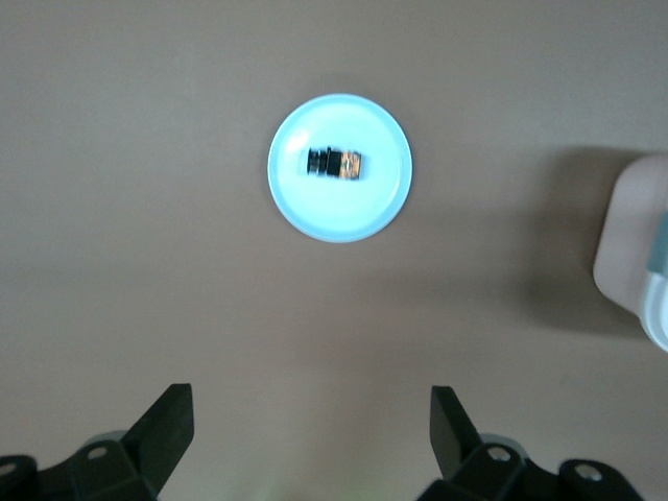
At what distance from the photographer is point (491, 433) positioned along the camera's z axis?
620 mm

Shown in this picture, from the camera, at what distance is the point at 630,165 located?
508 mm

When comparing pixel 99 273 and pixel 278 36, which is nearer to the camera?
pixel 278 36

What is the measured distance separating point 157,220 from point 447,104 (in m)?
0.420

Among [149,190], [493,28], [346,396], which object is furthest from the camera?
[346,396]

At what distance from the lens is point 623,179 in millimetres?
508

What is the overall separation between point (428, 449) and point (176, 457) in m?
0.581

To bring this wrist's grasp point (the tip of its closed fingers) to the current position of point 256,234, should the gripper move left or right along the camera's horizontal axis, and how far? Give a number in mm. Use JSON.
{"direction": "left", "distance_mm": 102}

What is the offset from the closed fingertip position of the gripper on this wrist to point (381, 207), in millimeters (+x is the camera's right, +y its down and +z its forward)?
(69, -126, 377)

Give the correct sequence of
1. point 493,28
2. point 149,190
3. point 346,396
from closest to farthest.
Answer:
point 493,28 < point 149,190 < point 346,396

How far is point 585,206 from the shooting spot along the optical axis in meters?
0.544

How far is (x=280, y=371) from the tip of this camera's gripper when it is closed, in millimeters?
459

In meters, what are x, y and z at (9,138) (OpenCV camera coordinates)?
(-0.438, -0.156, 0.537)

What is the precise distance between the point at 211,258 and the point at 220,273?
0.084 ft

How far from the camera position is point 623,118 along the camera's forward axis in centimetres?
52.0

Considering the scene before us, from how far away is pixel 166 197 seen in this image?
55.1 centimetres

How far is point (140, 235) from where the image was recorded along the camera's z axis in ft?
1.846

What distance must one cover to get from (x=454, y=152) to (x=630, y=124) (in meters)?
0.230

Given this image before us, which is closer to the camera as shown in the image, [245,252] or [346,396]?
[245,252]

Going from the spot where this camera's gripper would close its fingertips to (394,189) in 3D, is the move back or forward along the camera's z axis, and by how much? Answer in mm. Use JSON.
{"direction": "forward", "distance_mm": 370}

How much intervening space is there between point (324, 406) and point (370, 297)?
0.186 m

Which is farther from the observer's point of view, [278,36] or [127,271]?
[127,271]

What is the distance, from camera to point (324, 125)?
519 mm

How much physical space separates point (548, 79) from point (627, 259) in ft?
0.798

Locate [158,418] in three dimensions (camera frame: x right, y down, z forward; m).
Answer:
(-0.055, 0.050, 0.123)

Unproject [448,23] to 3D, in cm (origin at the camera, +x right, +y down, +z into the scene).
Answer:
(13.8, -28.8, 50.0)

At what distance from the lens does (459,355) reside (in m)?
0.593
